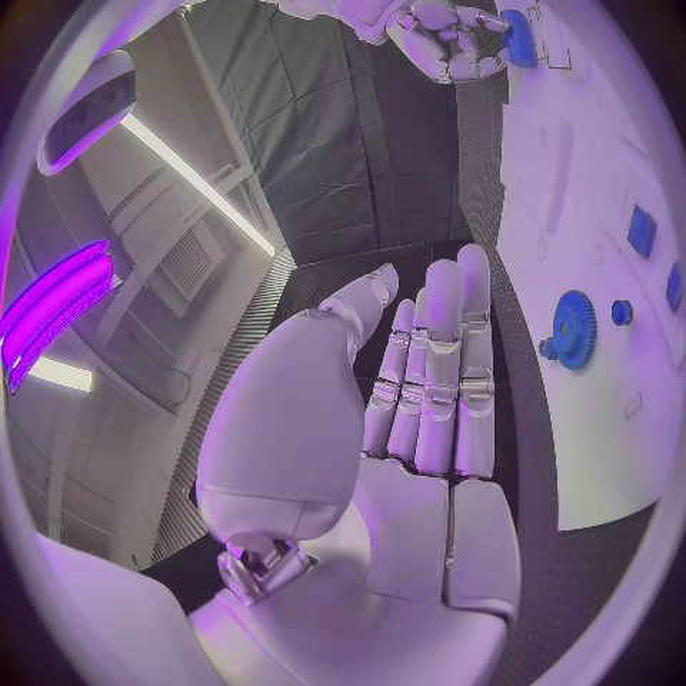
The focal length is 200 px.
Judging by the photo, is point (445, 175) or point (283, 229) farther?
point (283, 229)

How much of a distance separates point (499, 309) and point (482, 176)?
0.824 feet

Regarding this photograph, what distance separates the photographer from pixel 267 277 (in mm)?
1637

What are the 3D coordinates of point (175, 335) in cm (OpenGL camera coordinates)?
(-140.1, 6.0, -122.4)

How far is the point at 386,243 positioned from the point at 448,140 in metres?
0.630

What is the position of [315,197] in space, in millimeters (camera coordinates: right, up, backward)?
(-198, 743, -1092)

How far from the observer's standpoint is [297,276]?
4.733 feet

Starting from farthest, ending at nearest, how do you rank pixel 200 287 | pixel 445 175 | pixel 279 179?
pixel 200 287, pixel 279 179, pixel 445 175

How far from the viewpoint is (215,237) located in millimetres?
1521

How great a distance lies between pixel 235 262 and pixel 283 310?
0.957 metres

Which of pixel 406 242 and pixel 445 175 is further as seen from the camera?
pixel 406 242

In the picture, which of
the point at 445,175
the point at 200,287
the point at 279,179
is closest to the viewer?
the point at 445,175

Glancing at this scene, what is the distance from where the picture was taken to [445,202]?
2.935ft

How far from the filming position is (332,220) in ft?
3.879

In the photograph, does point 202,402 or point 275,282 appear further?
point 275,282

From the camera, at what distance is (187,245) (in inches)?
48.78

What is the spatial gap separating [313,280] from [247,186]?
167.8cm

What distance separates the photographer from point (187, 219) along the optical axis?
1.123 metres

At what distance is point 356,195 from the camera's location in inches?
40.18

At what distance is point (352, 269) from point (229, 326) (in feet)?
3.311

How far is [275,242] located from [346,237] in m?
1.163

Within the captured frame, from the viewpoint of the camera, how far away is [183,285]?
1.234 metres

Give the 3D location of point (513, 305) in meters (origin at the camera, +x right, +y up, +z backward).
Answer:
(0.271, 0.051, -0.245)
